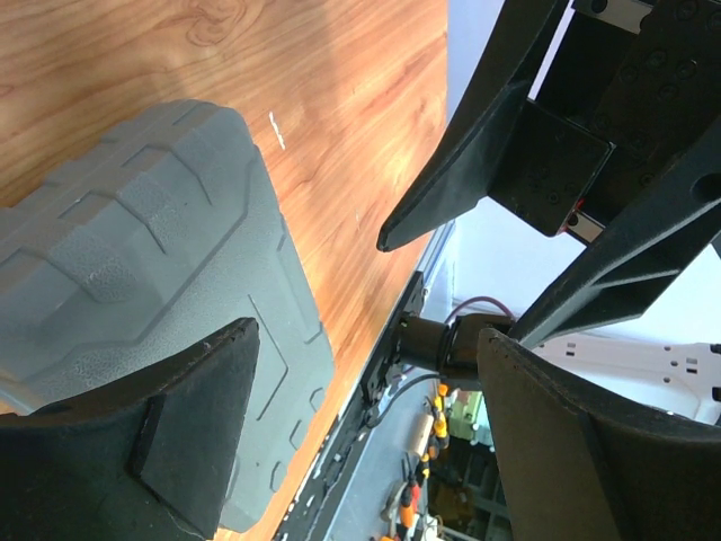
Okay, the point at [484, 502] versus the point at [117, 227]: which one's closer to the camera?
(a) the point at [484, 502]
(b) the point at [117, 227]
(b) the point at [117, 227]
Okay, the point at [385, 114] versus the point at [51, 315]: which one's closer to the camera?
(a) the point at [51, 315]
(b) the point at [385, 114]
(a) the point at [51, 315]
Okay, the point at [175, 431] versus the point at [382, 322]: which one's closer to the camera?
(a) the point at [175, 431]
(b) the point at [382, 322]
(a) the point at [175, 431]
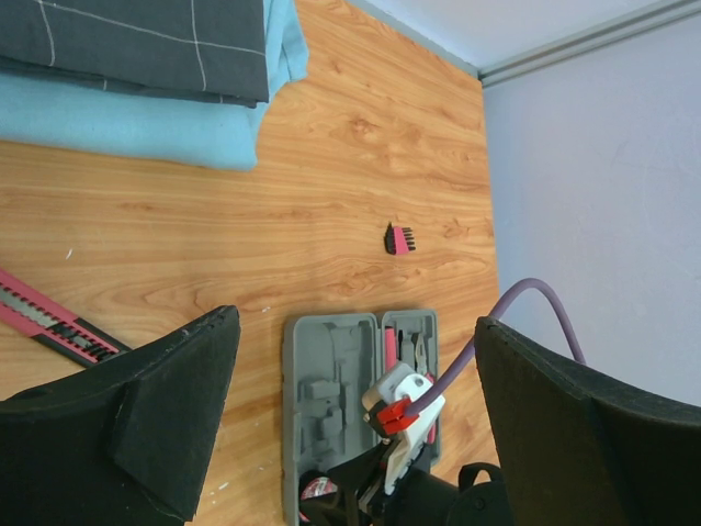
Okay, the point at [447, 125] versus the point at [51, 248]: which one's closer to the camera?
(a) the point at [51, 248]
(b) the point at [447, 125]
(a) the point at [51, 248]
Okay, the point at [418, 196] versus the point at [148, 402]: which one's closer to the camera?
(a) the point at [418, 196]
(b) the point at [148, 402]
(b) the point at [148, 402]
Okay, the point at [444, 450] versus the point at [357, 392]: which one's closer to the camera?
(a) the point at [444, 450]
(b) the point at [357, 392]
(b) the point at [357, 392]
